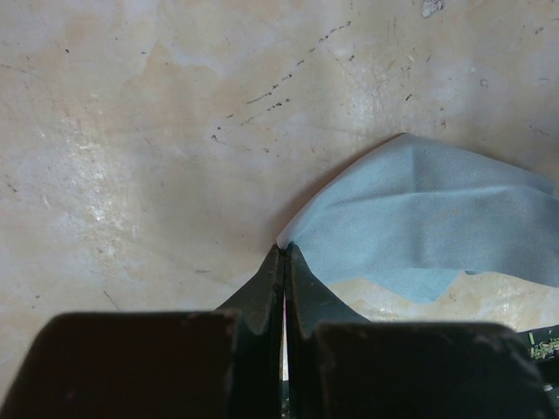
**Question:** What's the depth to the spot at column 528, row 68? Tell me briefly.
**Answer:** Maybe 141mm.

**Question:** What's farther from the viewpoint: the spot at column 341, row 209 or the spot at column 530, row 387? Answer in a sentence.
**Answer:** The farther one is the spot at column 341, row 209.

**Question:** distance from camera to the spot at column 479, row 75? Tell me briefly.
**Answer:** About 140mm.

**Question:** Along the viewing direction, how far away is the spot at column 420, row 24? Tell me briefly.
**Answer:** Maybe 131mm.

**Question:** What is the depth value of the spot at column 334, row 129? Answer in a sentence.
**Answer:** It's roughly 139mm from the lens.

**Question:** How much distance separates the camera from the spot at column 228, row 170? Tell me briefly.
**Answer:** Looks like 139mm.

